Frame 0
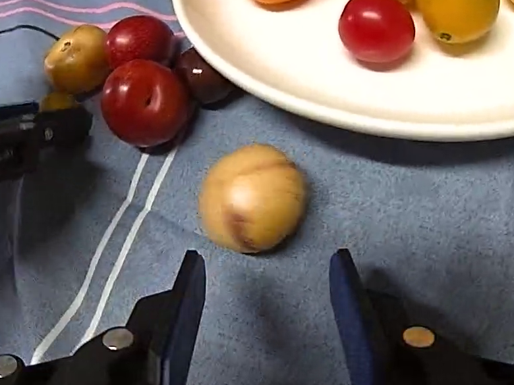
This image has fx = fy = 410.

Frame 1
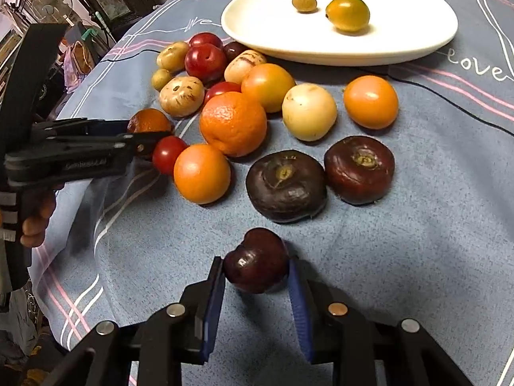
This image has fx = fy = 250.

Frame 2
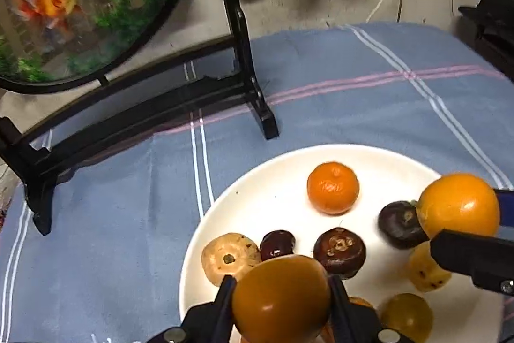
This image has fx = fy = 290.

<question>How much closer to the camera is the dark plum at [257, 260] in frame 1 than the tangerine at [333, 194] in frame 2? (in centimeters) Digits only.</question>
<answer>12.6</answer>
